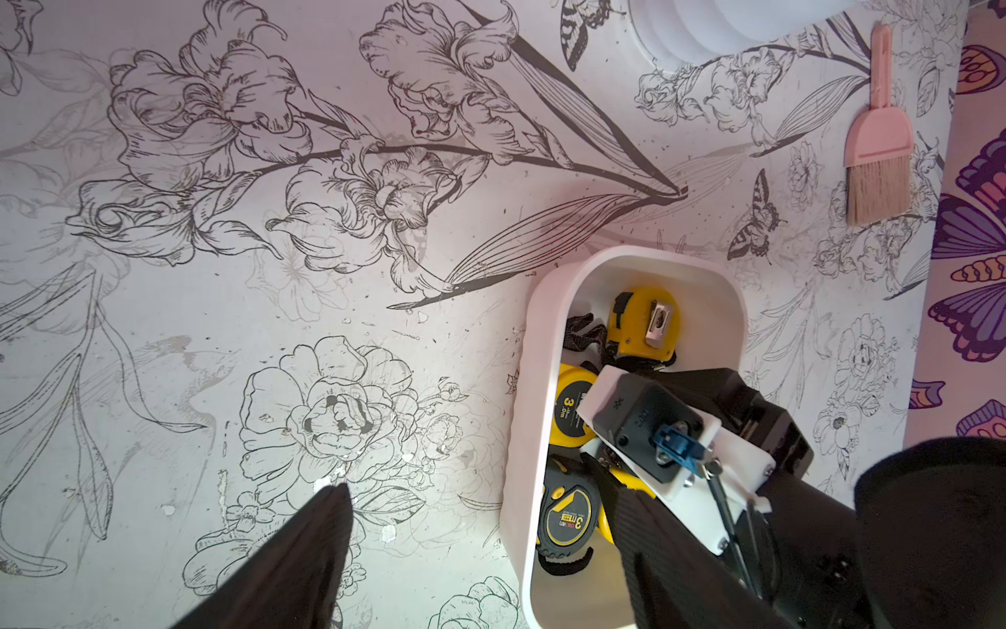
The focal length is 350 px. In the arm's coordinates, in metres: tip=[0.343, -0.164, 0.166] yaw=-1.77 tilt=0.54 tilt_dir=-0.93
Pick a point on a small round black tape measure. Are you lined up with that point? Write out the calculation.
Small round black tape measure: pixel (571, 499)
Spot straight below the gripper: (402, 371)
Gap right in the image: about 0.112 m
Gap up in the image: about -0.089 m
Image right, in the arm's axes = (cos(yaw), sin(yaw)) = (cos(-1.77), sin(-1.77)) = (-0.198, -0.980)
Image up, in the arm's axes = (-sin(yaw), cos(yaw)) = (0.980, -0.198)
Move = gap right * image right + gap up * image up = 0.112 * (-0.198, -0.980) + (-0.089) * (0.980, -0.198) = (-0.109, -0.092) m
Target = tip + move = (0.343, -0.164) + (-0.109, -0.092) = (0.234, -0.256) m
Distance to move = sqrt((-0.109)^2 + (-0.092)^2) = 0.143 m
Lined up (within 0.02 m)? 0.143 >= 0.02, so no
